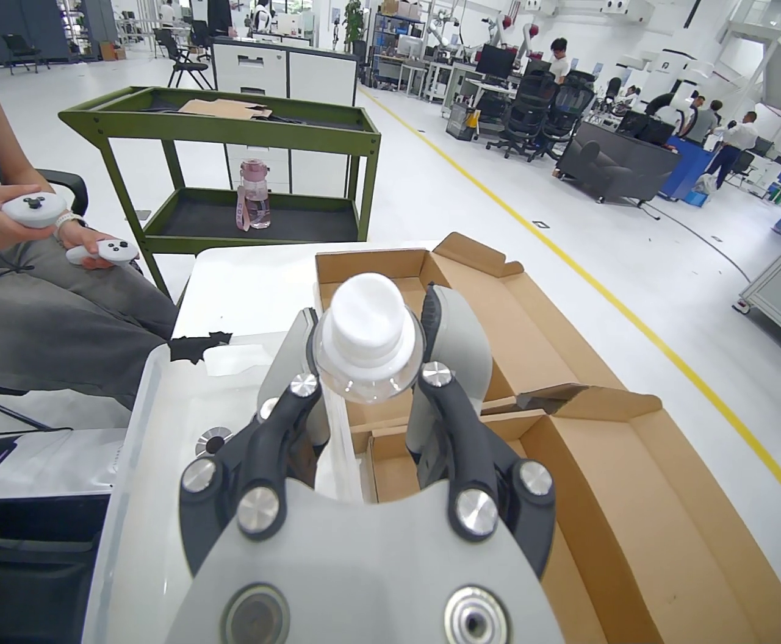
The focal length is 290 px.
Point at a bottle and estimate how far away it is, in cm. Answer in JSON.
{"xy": [253, 171], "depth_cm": 88.1}
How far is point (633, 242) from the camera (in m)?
2.275
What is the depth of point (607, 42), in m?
4.325
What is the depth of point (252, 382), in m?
0.383
